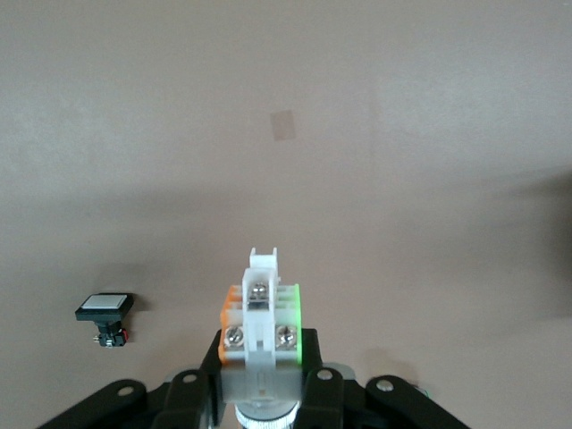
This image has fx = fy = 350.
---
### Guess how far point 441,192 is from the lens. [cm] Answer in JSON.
{"value_cm": 38.4}

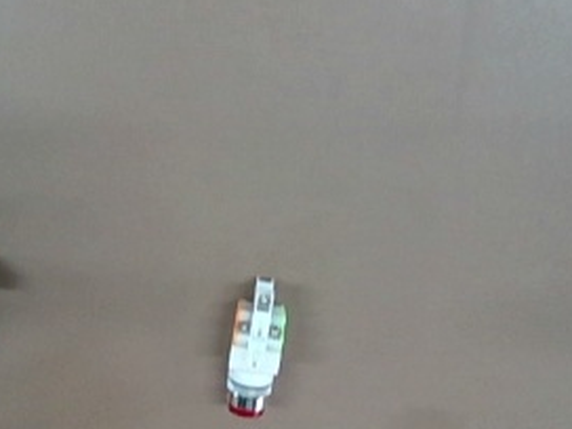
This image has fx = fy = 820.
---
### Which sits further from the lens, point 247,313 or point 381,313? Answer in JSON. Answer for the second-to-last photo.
{"value": "point 381,313"}

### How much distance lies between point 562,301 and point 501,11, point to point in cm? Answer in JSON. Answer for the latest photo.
{"value_cm": 18.3}

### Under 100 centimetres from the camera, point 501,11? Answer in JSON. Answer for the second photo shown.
{"value": true}

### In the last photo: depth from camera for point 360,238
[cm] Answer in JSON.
{"value_cm": 50.4}

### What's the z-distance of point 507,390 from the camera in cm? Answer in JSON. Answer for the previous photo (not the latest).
{"value_cm": 43.5}

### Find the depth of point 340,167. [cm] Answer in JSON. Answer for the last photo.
{"value_cm": 49.3}

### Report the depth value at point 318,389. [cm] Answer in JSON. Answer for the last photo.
{"value_cm": 52.4}

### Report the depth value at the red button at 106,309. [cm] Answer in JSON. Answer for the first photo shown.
{"value_cm": 37.1}

